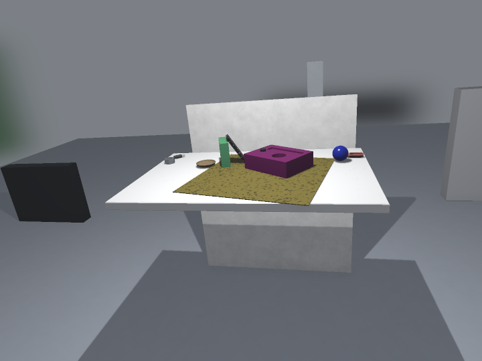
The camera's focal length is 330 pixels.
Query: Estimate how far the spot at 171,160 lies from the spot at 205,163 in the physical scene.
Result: 15.9 cm.
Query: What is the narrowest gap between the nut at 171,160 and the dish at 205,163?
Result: 12.2 cm.
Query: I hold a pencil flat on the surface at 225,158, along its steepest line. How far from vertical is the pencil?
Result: 1 degree.
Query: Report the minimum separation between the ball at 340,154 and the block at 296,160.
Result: 8.6 cm.
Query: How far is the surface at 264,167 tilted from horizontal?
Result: 90 degrees.
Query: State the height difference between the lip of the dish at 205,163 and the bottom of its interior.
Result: 0.9 cm.
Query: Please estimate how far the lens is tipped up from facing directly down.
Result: 70 degrees.
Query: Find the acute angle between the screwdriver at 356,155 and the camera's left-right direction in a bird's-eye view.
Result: 13 degrees.
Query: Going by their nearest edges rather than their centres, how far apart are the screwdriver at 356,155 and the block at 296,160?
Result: 13.9 cm.
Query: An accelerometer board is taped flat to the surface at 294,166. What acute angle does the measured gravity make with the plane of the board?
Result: 0 degrees.
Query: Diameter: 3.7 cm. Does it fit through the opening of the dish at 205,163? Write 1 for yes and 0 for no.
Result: 1
